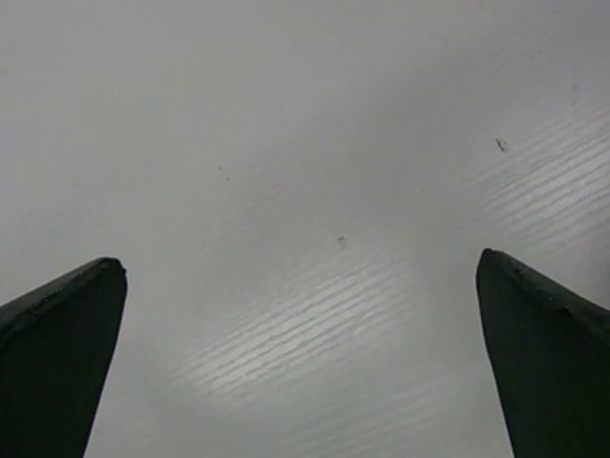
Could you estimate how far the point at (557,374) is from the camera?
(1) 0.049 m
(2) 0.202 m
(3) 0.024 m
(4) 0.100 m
4
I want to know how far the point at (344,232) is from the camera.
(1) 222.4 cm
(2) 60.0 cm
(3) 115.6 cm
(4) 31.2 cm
4
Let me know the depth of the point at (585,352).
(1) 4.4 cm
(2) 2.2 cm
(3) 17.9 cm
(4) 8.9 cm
4
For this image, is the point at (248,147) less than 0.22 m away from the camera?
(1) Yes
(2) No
2
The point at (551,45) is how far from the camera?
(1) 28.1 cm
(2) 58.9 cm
1
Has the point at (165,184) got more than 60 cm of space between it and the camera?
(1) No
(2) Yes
1
